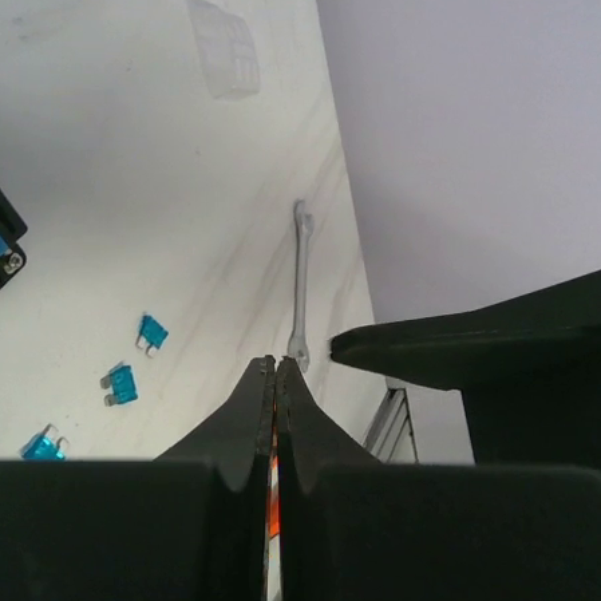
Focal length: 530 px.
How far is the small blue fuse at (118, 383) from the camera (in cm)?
26.5
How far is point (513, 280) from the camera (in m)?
0.679
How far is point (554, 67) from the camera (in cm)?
61.2
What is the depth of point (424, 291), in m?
0.722
